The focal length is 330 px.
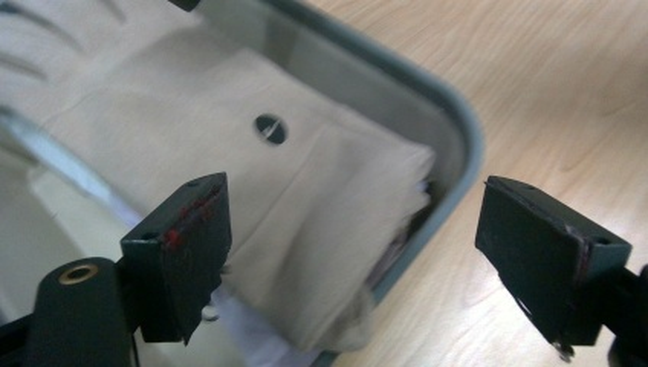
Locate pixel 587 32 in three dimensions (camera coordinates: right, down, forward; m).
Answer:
(0.215, -0.123, 0.268)

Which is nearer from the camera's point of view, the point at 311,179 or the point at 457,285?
the point at 311,179

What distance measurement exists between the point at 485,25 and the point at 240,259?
281 mm

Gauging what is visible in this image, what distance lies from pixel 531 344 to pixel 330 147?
0.154 metres

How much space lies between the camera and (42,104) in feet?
0.450

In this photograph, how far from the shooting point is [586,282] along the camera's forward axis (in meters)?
0.065

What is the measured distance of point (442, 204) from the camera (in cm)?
12.6

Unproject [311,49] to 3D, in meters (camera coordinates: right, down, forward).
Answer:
(-0.007, -0.076, 0.188)

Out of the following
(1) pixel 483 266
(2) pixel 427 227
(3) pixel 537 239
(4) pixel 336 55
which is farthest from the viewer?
(1) pixel 483 266

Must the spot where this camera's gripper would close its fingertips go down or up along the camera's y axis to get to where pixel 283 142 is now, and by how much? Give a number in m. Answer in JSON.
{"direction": "up", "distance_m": 0.025}

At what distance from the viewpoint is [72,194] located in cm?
23.3

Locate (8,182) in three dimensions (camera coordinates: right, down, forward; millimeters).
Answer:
(-222, -1, 232)

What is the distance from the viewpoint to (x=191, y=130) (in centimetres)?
14.1

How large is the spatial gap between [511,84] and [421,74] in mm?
147

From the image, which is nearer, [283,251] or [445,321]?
[283,251]

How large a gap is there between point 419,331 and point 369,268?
0.309ft

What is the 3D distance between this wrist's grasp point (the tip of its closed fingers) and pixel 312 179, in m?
0.032

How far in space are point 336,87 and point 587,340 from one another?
0.159 m

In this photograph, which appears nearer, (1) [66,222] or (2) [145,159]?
(2) [145,159]

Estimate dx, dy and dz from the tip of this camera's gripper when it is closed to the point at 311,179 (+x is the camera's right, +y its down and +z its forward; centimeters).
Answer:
(-1.5, -0.9, 2.7)

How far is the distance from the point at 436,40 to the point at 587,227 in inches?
9.74

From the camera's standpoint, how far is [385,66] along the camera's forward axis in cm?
15.9

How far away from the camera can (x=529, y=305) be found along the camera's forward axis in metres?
0.078

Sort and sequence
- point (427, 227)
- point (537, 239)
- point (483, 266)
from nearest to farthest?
point (537, 239), point (427, 227), point (483, 266)

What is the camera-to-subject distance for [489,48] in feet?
0.881

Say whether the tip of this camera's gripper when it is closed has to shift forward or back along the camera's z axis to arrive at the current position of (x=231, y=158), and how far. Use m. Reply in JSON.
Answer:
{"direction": "forward", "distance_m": 0.025}

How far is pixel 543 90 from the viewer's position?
24.8 cm
